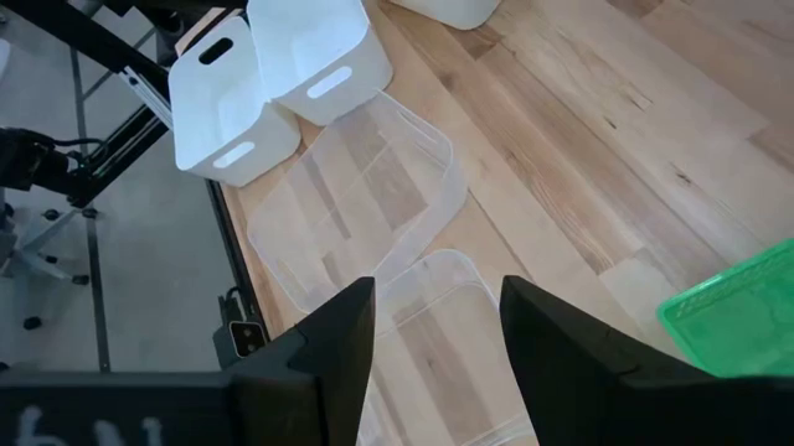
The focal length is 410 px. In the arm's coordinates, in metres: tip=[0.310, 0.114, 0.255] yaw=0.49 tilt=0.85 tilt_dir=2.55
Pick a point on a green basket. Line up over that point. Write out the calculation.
Green basket: at (726, 320)
Where the gripper would land: (571, 352)
Offset right in the image: about 0.108 m
Offset up in the image: about 0.020 m
Image right, in the arm's axes = (cos(yaw), sin(yaw)) = (cos(0.49), sin(0.49)) = (0.882, 0.471)
Image up, in the arm's axes = (-sin(yaw), cos(yaw)) = (-0.471, 0.882)
Move = offset right * image right + offset up * image up = 0.108 * (0.882, 0.471) + 0.020 * (-0.471, 0.882) = (0.086, 0.069) m
New position = tip + move = (0.310, 0.114) + (0.086, 0.069) = (0.396, 0.183) m
Distance to move = sqrt(0.086^2 + 0.069^2) = 0.110 m
Lined up before the move (within 0.02 m)? 0.110 >= 0.02, so no
